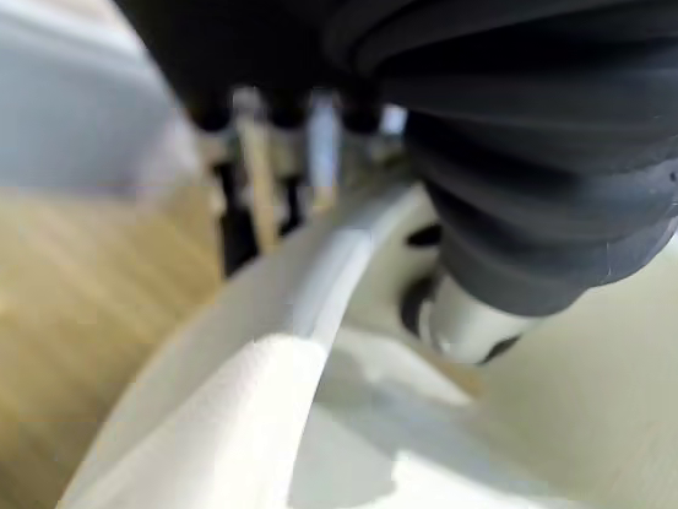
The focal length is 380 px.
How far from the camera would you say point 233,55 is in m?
0.091

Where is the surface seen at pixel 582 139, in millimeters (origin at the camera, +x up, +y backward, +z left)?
(18, -61, -39)

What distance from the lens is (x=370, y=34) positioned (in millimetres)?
71

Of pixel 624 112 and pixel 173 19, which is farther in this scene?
pixel 173 19

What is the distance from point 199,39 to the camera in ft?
0.286

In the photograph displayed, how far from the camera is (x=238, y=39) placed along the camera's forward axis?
8.6 cm

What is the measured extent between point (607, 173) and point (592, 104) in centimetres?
1.5

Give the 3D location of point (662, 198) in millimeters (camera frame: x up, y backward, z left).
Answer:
(10, -68, -57)

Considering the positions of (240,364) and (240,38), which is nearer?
(240,364)

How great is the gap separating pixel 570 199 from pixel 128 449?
0.327 feet

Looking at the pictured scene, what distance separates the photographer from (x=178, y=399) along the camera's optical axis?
6.7cm

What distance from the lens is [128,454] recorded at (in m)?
0.076

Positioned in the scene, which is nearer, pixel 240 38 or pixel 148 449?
pixel 148 449

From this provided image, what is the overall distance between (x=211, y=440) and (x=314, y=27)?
0.078 meters

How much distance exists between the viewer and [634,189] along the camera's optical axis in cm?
6.6

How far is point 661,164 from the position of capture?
6.5 centimetres

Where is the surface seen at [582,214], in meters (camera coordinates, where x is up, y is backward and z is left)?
(0.007, -0.068, -0.043)

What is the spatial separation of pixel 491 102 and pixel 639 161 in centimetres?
2.6

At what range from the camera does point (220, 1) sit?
77mm
